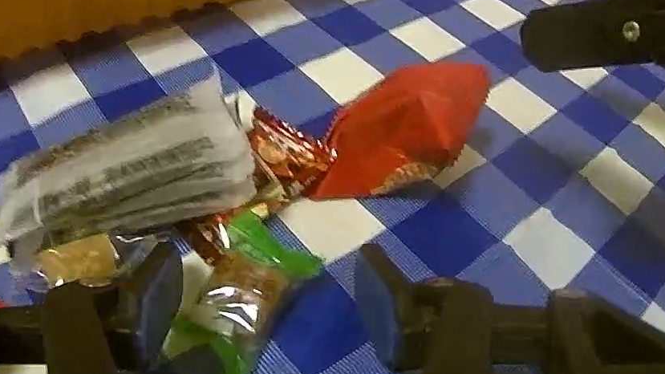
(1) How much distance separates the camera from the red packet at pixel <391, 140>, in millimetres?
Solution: About 188 mm.
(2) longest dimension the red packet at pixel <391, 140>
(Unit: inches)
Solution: About 2.9 in.
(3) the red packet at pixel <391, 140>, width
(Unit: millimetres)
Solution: About 34 mm.
